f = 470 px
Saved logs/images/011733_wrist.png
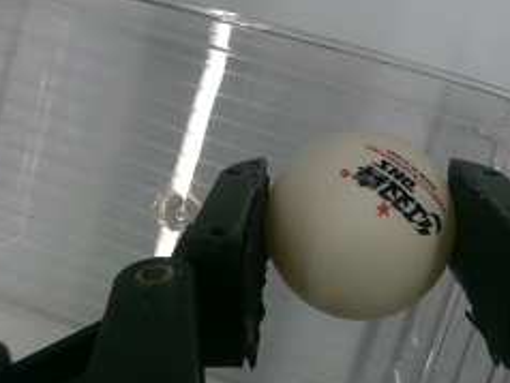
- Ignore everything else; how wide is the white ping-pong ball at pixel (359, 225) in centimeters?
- 3.3 cm
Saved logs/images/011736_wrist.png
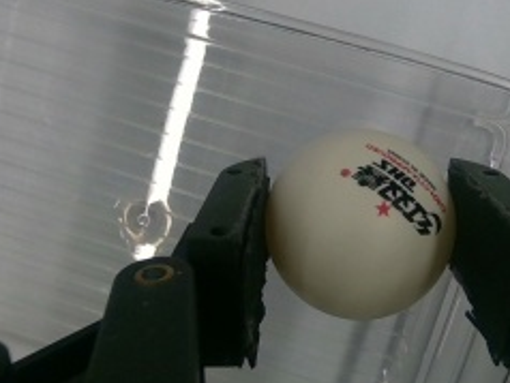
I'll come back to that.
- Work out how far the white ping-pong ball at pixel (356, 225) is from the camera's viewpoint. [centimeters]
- 7.2 cm
